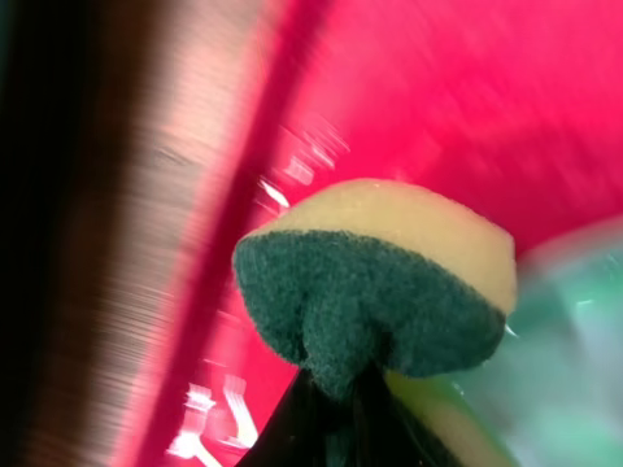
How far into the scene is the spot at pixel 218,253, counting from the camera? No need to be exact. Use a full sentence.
From where the picture was taken, the spot at pixel 218,253 is about 15 cm away.
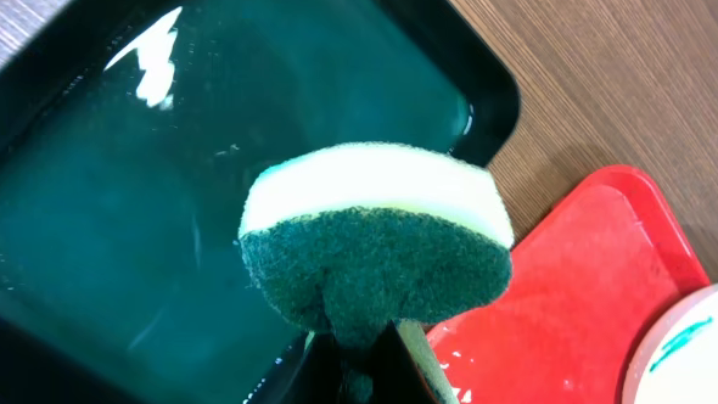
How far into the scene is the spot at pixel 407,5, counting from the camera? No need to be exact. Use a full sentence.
From where the picture was taken, the spot at pixel 407,5 is about 21 cm away.
